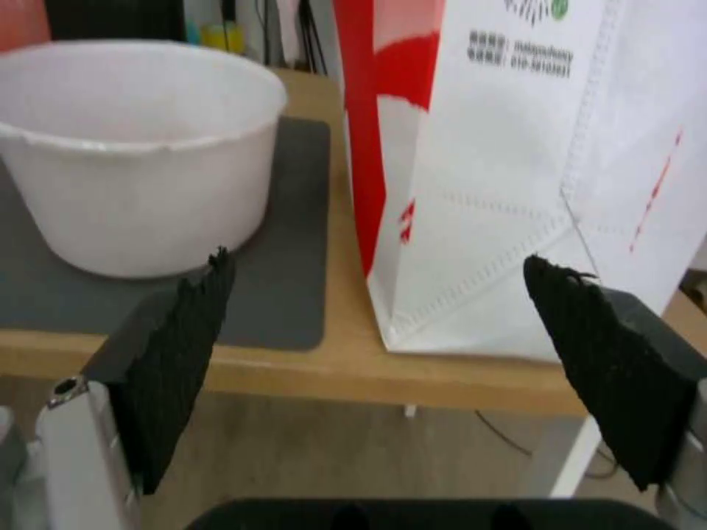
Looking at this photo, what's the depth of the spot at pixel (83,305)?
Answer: 10.6 in
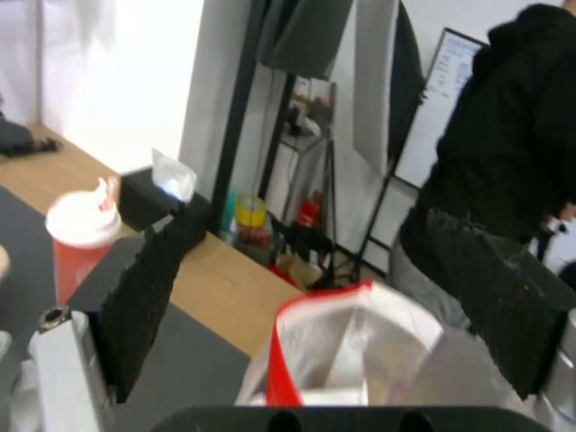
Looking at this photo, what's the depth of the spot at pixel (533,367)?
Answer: 3.1 in
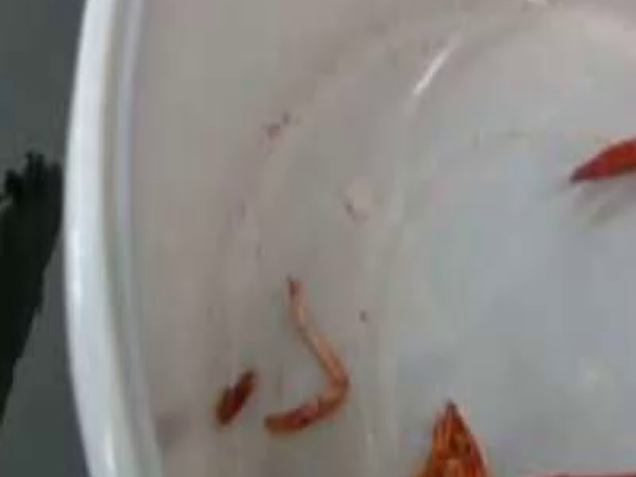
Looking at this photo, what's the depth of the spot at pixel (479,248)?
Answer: 8.3 in
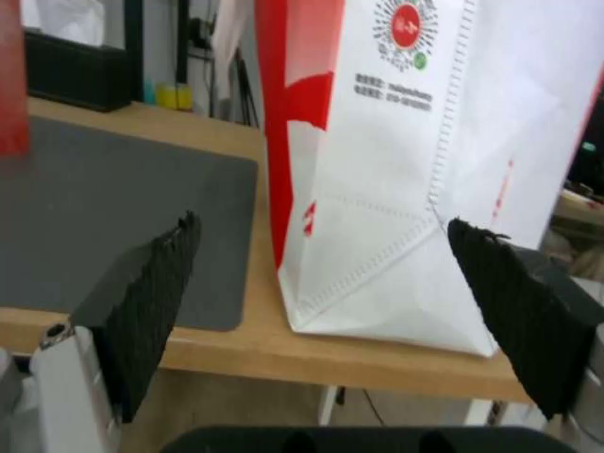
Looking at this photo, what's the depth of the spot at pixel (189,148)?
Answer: 23.1 in
